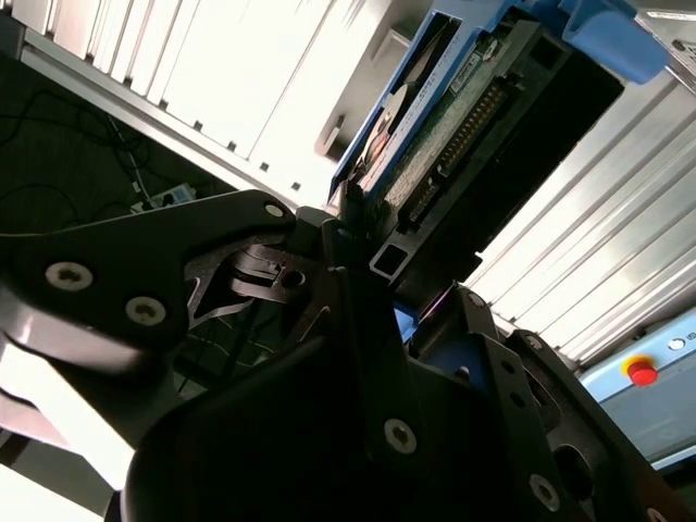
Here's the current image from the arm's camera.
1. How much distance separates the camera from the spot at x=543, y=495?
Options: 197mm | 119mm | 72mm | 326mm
72mm
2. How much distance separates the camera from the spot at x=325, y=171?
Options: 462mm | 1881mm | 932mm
462mm
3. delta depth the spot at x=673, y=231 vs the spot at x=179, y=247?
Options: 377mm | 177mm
377mm
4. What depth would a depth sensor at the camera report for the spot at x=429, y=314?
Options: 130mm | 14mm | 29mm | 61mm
130mm
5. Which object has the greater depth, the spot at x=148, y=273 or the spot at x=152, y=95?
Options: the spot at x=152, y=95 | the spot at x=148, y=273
the spot at x=152, y=95
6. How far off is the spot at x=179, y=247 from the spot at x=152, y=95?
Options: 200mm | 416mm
416mm
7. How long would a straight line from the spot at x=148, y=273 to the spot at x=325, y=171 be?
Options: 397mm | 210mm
397mm
